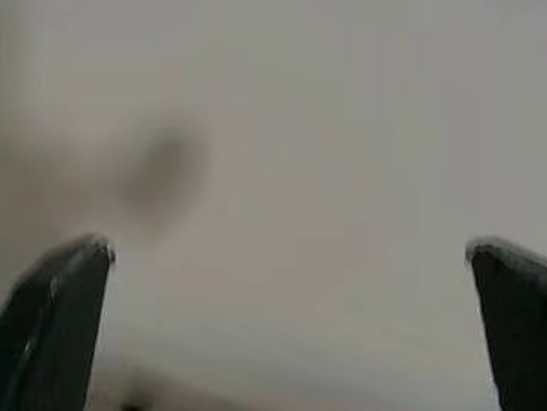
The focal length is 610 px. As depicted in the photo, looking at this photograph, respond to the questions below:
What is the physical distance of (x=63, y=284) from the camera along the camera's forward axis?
0.277 ft

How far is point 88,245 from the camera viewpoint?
10.0cm

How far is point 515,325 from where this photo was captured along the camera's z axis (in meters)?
0.095

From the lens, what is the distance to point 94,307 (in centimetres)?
9.9

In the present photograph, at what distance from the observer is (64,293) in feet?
0.276

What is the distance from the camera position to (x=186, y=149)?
28.1 centimetres

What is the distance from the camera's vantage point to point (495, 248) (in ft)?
0.349

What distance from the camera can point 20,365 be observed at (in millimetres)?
72
